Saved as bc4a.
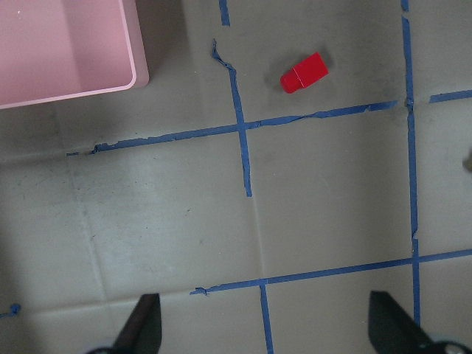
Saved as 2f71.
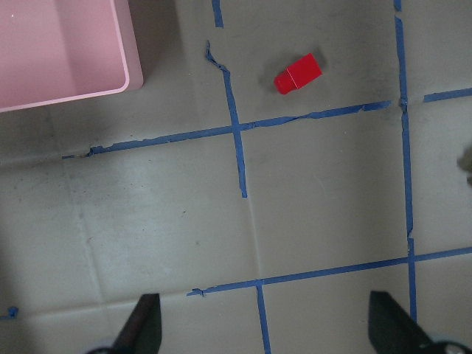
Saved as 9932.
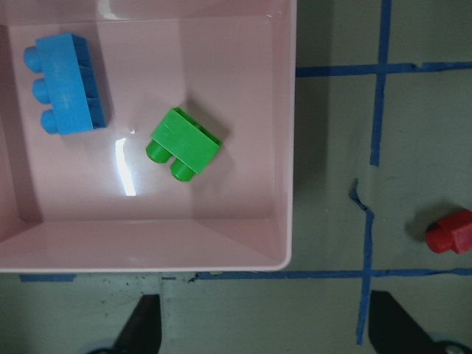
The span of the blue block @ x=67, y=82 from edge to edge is 61 mm.
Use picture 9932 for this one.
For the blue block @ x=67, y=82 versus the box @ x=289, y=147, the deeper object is the blue block.
